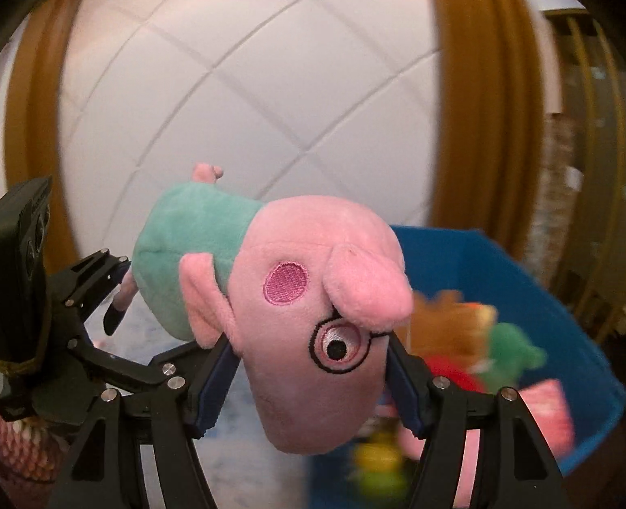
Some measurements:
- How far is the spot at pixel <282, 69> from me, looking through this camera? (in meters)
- Around 0.596 m.
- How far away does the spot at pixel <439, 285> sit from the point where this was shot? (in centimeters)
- Close to 59.9 cm.
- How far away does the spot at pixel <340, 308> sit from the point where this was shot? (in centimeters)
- Roughly 8.7 cm from the viewpoint.
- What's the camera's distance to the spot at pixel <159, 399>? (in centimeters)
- Depth: 6.2 cm.
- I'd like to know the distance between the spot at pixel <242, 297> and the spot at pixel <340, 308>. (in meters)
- It comes to 0.041 m.
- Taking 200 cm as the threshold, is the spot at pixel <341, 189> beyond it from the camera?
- No
